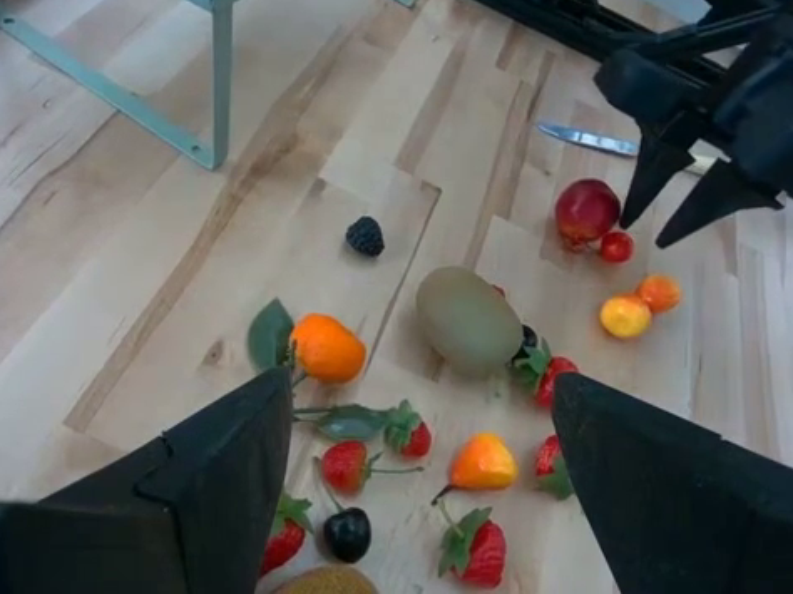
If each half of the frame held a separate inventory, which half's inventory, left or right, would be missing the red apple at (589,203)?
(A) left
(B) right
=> (A)
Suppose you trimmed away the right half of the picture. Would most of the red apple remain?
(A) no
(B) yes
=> (A)
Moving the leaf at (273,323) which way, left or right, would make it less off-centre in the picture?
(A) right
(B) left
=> (A)
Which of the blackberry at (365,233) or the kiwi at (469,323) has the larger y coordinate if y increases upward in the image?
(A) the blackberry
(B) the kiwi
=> (A)
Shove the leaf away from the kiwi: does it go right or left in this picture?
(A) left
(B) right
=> (A)
